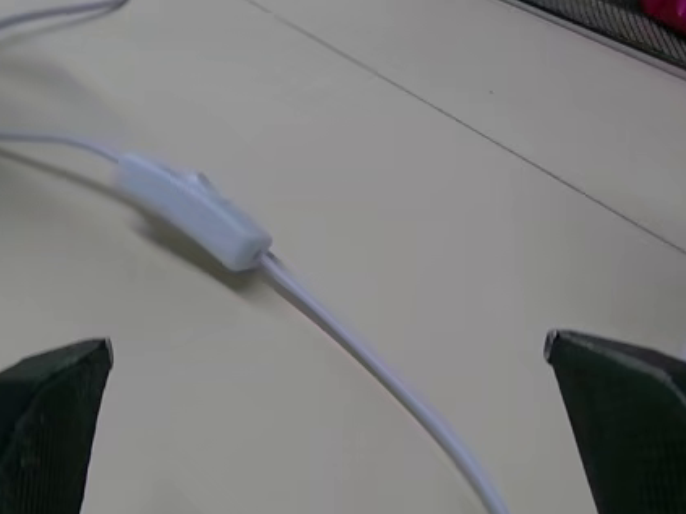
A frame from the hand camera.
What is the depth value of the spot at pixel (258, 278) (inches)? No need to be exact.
The camera is 9 in from the spot at pixel (258, 278).
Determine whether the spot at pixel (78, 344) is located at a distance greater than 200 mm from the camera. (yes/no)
No
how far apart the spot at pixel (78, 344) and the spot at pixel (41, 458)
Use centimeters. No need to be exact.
Best guess: 3 cm.
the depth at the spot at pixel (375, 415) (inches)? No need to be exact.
Roughly 7 in from the viewpoint.
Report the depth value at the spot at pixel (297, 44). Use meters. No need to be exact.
About 0.37 m.
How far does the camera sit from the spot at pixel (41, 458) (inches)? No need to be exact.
I'd say 3 in.
